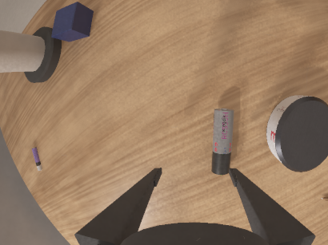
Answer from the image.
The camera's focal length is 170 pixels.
greater camera distance (the can @ (301, 133), the block @ (72, 22)): The block
camera-to-surface at (154, 104) distance: 192 mm
the surface at (151, 156) depth value: 204 mm
the surface at (237, 68) depth from viewpoint: 163 mm
depth of the battery @ (222, 140): 161 mm
